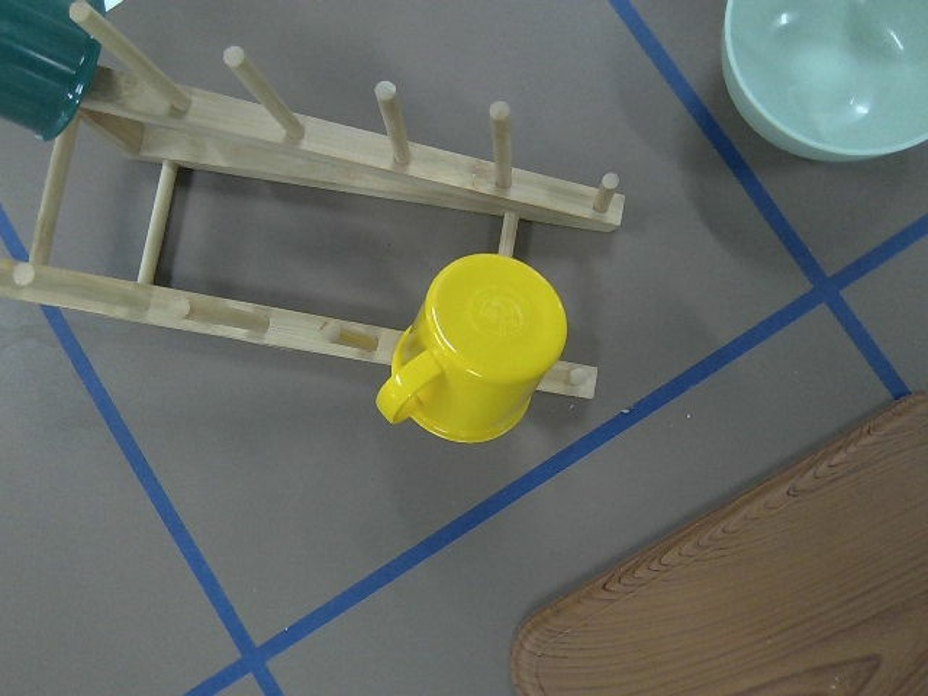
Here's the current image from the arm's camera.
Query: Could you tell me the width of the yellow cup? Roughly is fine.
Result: About 6cm
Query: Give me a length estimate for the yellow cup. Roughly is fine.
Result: About 10cm
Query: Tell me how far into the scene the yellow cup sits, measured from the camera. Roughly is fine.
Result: About 29cm
